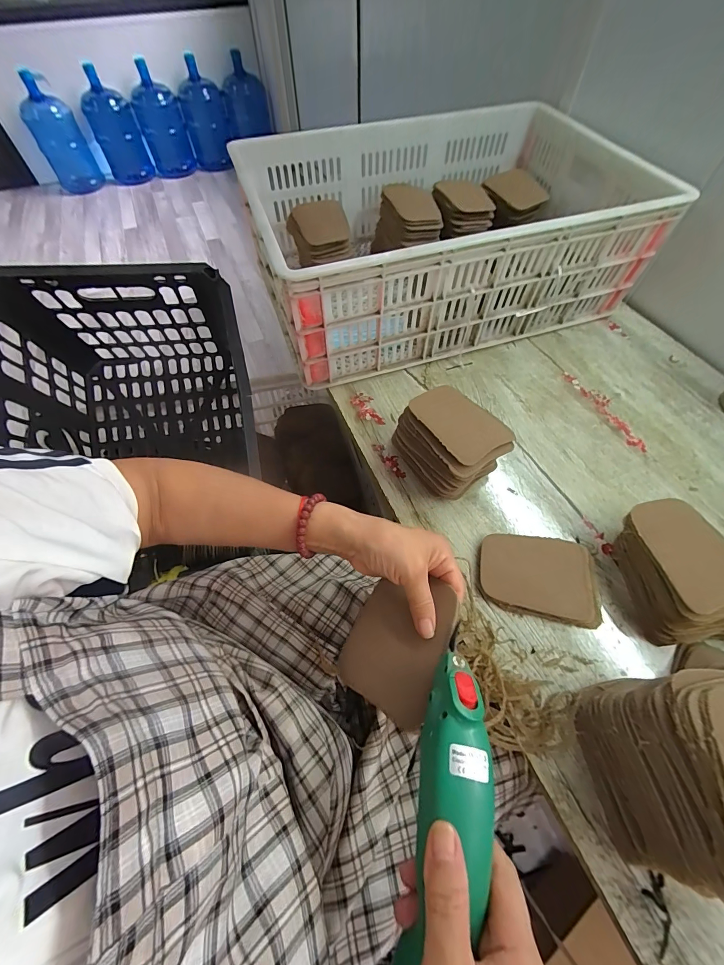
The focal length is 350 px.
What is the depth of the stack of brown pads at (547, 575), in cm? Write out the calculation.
Edges: (478, 560), (597, 589)
Physical size ≈ 13.9 cm
Apparent size = √((597 - 478)² + (589 - 560)²) = 122 px
Distance from the camera = focal length · physical size / apparent size = 350 · 13.9 / 122 = 39.9 cm
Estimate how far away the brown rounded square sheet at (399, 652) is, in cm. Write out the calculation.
Edges: (442, 581), (394, 724)
Physical size ≈ 13.1 cm
Apparent size = √((442 - 394)² + (724 - 581)²) = 151 px
Distance from the camera = focal length · physical size / apparent size = 350 · 13.1 / 151 = 30.4 cm
